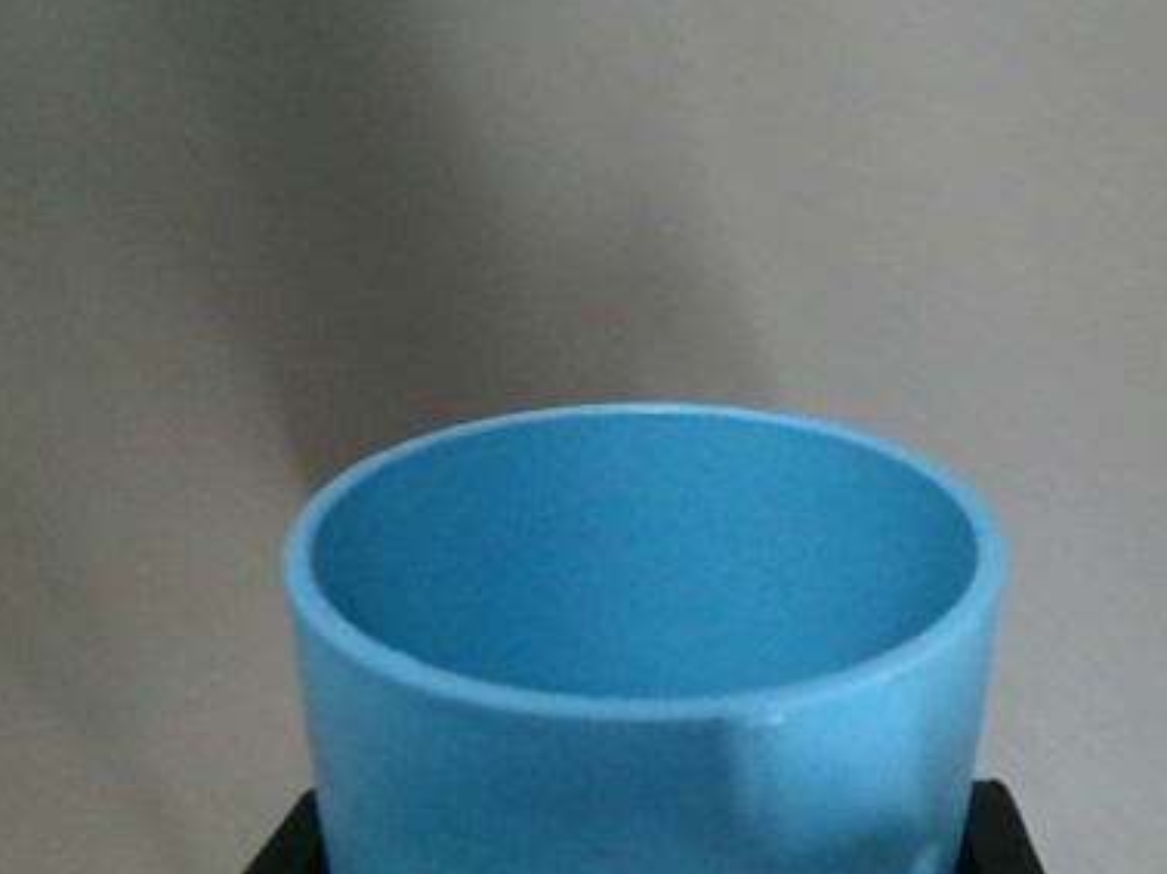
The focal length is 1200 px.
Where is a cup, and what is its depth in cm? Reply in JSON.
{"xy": [643, 665], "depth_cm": 17.6}
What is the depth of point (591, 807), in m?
0.10
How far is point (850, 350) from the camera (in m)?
0.25
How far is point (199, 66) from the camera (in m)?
0.24
